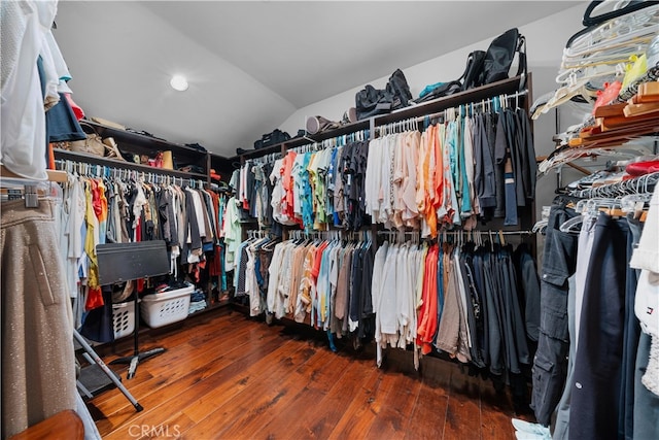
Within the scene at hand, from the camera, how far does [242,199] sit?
104 inches

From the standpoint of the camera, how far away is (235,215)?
287 centimetres

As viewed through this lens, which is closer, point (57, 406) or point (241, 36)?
point (57, 406)

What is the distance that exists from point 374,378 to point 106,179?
291cm

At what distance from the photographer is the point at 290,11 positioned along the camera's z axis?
5.44ft

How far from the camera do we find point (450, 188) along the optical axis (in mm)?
1455

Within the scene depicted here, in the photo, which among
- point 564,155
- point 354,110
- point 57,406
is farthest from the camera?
point 354,110

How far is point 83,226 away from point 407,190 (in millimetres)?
2554

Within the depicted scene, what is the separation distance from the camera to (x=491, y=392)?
1543 mm

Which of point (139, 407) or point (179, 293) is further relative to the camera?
point (179, 293)

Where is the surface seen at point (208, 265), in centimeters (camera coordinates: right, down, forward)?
(-156, 58, 292)

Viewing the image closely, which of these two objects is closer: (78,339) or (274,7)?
(78,339)

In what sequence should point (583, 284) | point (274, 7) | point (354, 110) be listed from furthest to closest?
point (354, 110) → point (274, 7) → point (583, 284)

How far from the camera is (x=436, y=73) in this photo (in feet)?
7.00

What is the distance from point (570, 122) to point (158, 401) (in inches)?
135

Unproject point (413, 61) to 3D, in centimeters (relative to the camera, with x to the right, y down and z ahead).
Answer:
(80, -152, 217)

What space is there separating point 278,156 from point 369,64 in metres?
1.31

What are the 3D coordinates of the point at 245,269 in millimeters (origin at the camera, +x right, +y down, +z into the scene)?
(-954, 562, 2582)

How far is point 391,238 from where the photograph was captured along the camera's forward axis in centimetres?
198

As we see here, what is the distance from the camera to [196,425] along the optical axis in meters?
1.31

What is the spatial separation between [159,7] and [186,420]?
2.77 metres

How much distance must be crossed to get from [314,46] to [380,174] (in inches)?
51.4

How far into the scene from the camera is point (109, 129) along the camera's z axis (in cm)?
217
